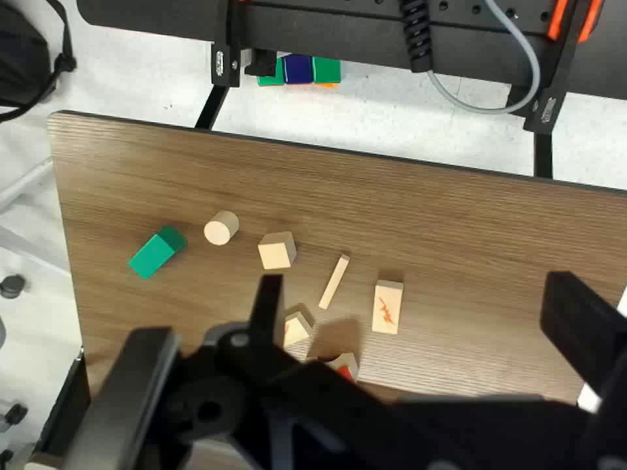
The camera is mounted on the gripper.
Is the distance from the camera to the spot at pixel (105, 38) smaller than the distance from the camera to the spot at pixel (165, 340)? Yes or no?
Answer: No
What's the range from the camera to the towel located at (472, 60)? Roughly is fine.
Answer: I can't find the towel in this picture.
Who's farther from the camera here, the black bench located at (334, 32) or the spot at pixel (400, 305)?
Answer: The spot at pixel (400, 305)
